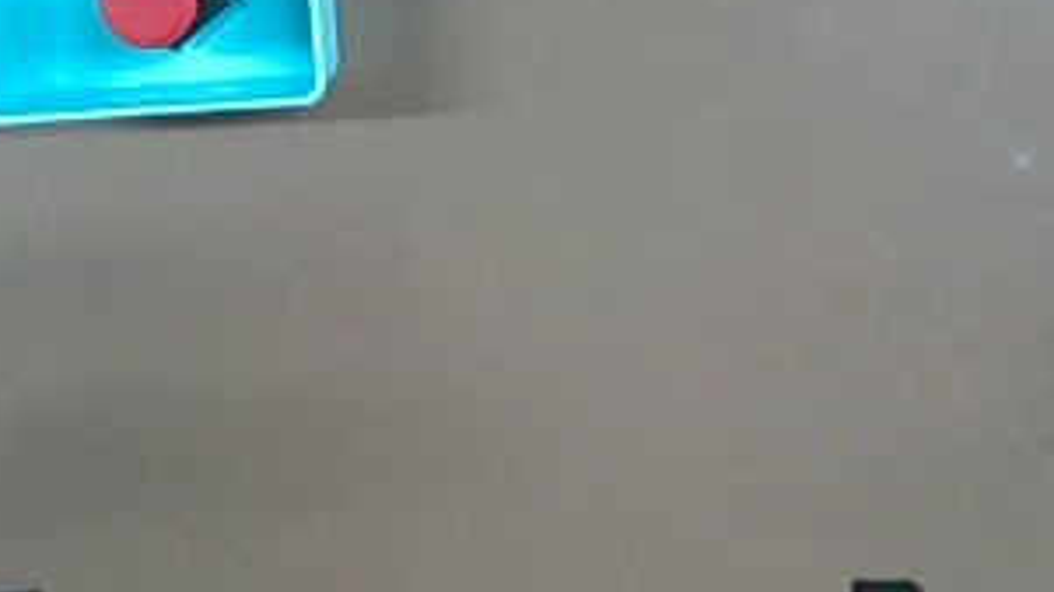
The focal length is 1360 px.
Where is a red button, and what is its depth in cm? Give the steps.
Position in the image: (148, 1)
Edges: (99, 0), (197, 0)
Span in the image = 197 - 99 = 98 px
Actual span ~ 3.8 cm
Depth = focal length * actual span / span in the image = 1360 * 3.8 / 98 = 52.7 cm
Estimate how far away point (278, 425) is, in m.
0.61
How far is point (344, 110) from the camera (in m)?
0.60
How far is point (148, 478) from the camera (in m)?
0.61
